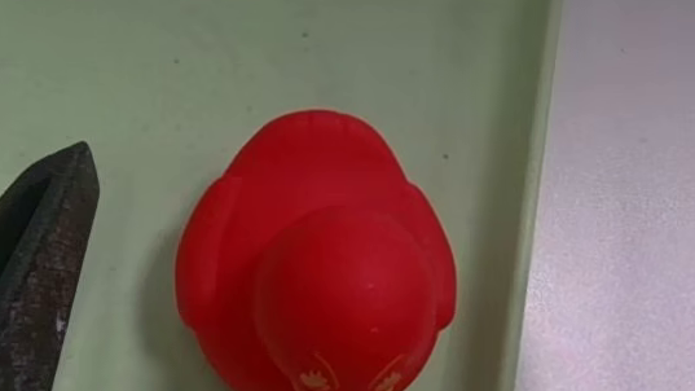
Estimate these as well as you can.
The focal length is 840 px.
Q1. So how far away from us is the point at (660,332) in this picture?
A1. 17.1 cm

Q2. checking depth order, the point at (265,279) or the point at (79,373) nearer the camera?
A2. the point at (265,279)

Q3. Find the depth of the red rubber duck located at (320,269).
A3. 11.2 cm

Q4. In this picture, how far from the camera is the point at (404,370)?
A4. 11.8 cm

